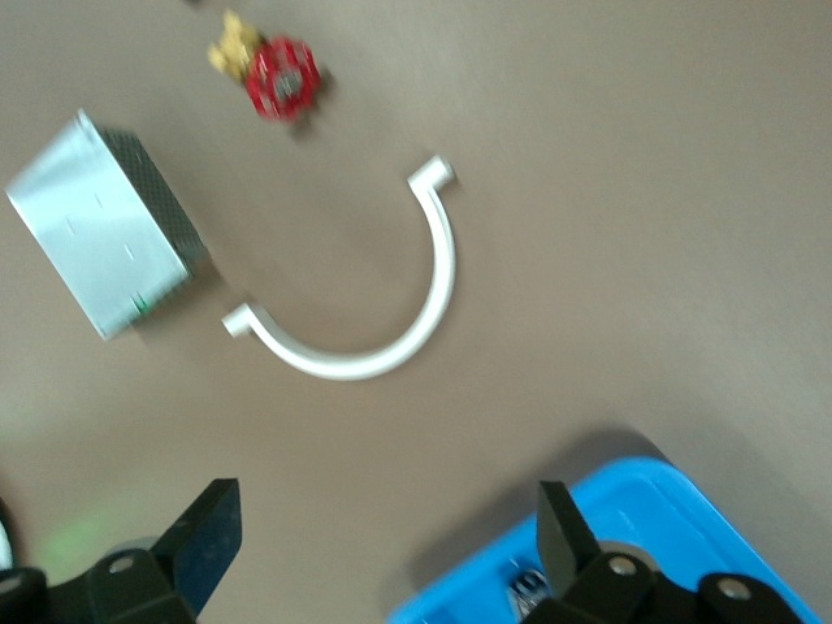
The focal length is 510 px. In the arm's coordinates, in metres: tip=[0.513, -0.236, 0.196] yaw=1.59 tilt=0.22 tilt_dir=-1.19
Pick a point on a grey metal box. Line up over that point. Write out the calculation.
Grey metal box: pixel (94, 198)
Going straight down, the gripper lands at: (464, 357)
Error right in the picture ≈ -0.261 m
Error up in the picture ≈ 0.119 m
Picture right, in the arm's axes = (cos(yaw), sin(yaw)) = (cos(1.59), sin(1.59)) = (-0.019, 1.000)
Picture up, in the arm's axes = (-sin(yaw), cos(yaw)) = (-1.000, -0.019)
Move = error right × picture right + error up × picture up = -0.261 × (-0.019, 1.000) + 0.119 × (-1.000, -0.019) = (-0.114, -0.263) m
Goal = tip + move = (0.513, -0.236) + (-0.114, -0.263) = (0.399, -0.499) m
Distance to move = √((-0.114)² + (-0.263)²) = 0.287 m
Already lined up (within 0.02 m)? 0.287 ≥ 0.02, so no
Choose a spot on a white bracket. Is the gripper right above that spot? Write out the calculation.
White bracket: pixel (250, 317)
Going straight down, the gripper lands at: (464, 357)
Error right in the picture ≈ -0.152 m
Error up in the picture ≈ 0.031 m
Picture right, in the arm's axes = (cos(yaw), sin(yaw)) = (cos(1.59), sin(1.59)) = (-0.019, 1.000)
Picture up, in the arm's axes = (-sin(yaw), cos(yaw)) = (-1.000, -0.019)
Move = error right × picture right + error up × picture up = -0.152 × (-0.019, 1.000) + 0.031 × (-1.000, -0.019) = (-0.028, -0.153) m
Goal = tip + move = (0.513, -0.236) + (-0.028, -0.153) = (0.485, -0.389) m
Distance to move = √((-0.028)² + (-0.153)²) = 0.156 m
Lined up (within 0.02 m)? 0.156 ≥ 0.02, so no
